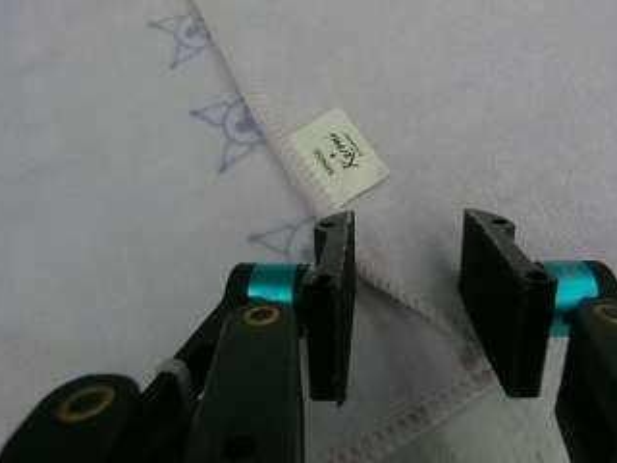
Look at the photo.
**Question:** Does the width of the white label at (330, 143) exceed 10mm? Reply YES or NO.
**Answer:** YES.

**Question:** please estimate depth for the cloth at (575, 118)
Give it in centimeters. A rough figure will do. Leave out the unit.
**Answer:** 16

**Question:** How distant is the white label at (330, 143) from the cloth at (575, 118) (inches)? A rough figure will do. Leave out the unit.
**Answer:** 4

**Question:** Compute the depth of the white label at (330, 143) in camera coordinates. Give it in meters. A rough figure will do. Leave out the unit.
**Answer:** 0.17

